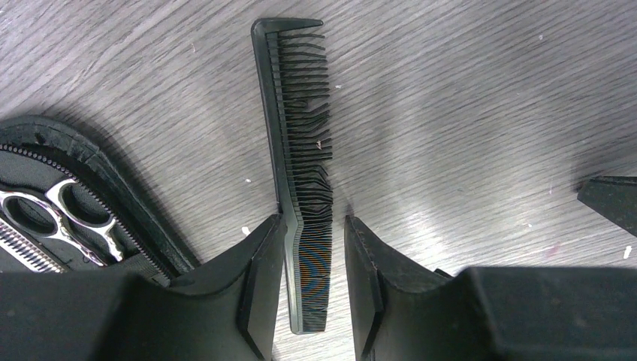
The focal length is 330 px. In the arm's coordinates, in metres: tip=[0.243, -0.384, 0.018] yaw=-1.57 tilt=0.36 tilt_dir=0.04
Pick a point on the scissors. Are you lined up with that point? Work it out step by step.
Scissors: pixel (52, 203)
Where the gripper would land: (311, 219)
Error right in the picture ≈ -0.111 m
Error up in the picture ≈ 0.013 m
Picture right, in the arm's axes = (cos(yaw), sin(yaw)) = (cos(-1.57), sin(-1.57)) = (0.001, -1.000)
Picture up, in the arm's axes = (-sin(yaw), cos(yaw)) = (1.000, 0.001)
Move = error right × picture right + error up × picture up = -0.111 × (0.001, -1.000) + 0.013 × (1.000, 0.001) = (0.013, 0.111) m
Target = tip + move = (0.243, -0.384) + (0.013, 0.111) = (0.256, -0.273) m
Distance to move = √(0.013² + 0.111²) = 0.112 m
Lined up (within 0.02 m)? 0.112 ≥ 0.02, so no
